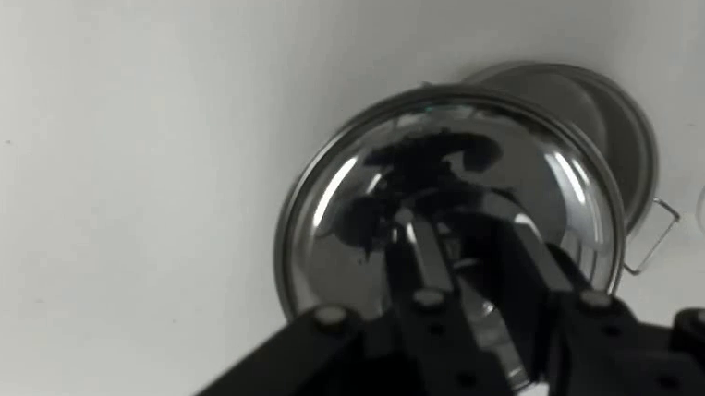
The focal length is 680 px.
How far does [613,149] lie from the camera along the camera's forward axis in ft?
0.946

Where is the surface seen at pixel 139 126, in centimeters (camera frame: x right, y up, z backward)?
(-9.3, 3.1, -29.7)

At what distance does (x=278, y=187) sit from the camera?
1.017 ft

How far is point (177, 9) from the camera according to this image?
27.8 cm

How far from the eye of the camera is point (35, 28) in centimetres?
27.9

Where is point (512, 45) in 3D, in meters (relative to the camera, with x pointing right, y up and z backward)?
(0.068, 0.065, -0.287)

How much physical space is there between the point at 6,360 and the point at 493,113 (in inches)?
11.42

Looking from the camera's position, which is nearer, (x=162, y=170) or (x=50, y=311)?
(x=162, y=170)

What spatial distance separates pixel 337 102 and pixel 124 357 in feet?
0.564

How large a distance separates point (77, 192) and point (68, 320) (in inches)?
2.78

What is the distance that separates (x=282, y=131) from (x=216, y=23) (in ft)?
0.175

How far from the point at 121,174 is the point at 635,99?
0.231m

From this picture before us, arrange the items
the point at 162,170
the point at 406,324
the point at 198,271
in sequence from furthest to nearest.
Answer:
the point at 198,271
the point at 162,170
the point at 406,324

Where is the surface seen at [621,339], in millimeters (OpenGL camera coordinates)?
(44, -23, -112)

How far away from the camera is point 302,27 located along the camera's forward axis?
0.924ft

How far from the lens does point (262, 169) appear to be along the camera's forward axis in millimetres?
306

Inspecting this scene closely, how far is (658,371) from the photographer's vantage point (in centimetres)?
10.1

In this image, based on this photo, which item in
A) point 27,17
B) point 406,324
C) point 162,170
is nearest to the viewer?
point 406,324

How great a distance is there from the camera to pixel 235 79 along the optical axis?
290 millimetres

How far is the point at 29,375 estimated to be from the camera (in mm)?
347

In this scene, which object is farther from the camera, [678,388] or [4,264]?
[4,264]

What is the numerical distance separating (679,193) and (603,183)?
16.0 centimetres

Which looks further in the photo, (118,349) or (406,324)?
(118,349)
